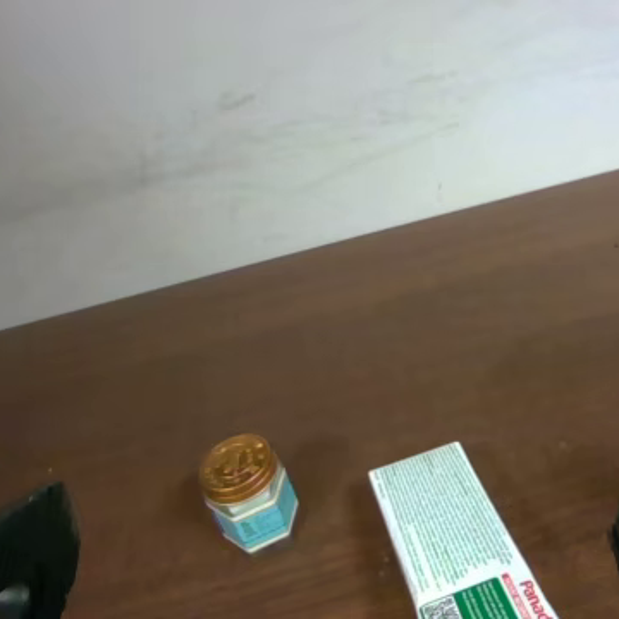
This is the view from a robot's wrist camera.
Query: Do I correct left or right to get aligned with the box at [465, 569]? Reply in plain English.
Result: My answer: right.
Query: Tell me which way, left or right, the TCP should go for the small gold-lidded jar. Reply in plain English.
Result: Hmm, left.
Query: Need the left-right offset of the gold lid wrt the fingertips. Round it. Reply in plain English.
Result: It's 6 cm to the left.
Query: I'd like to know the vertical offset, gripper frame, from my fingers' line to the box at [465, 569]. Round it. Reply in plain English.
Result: Offset is 12 cm down.
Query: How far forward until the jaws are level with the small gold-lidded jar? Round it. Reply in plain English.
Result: Looks like 14 cm.
